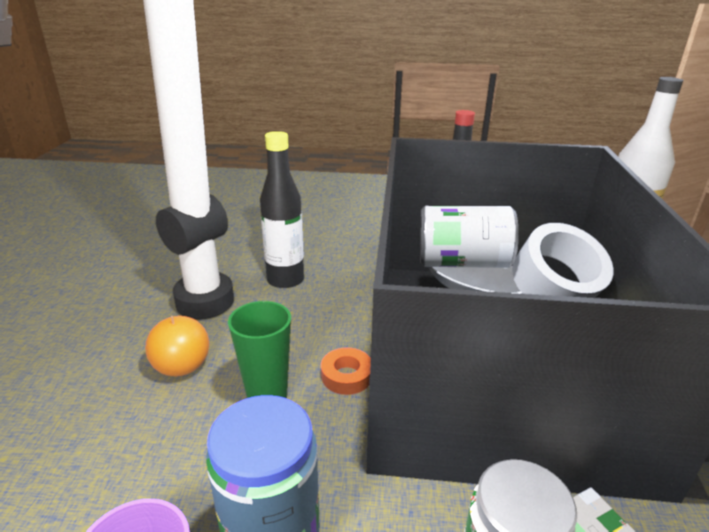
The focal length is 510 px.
### Please report the distance between the lens and the bottle @ (281, 217).
0.736 m

### depth of the can @ (468, 237)
0.592 m

### Find which of the cup @ (262, 351) and the surface at (27, 338) lies farther from the camera.
The surface at (27, 338)

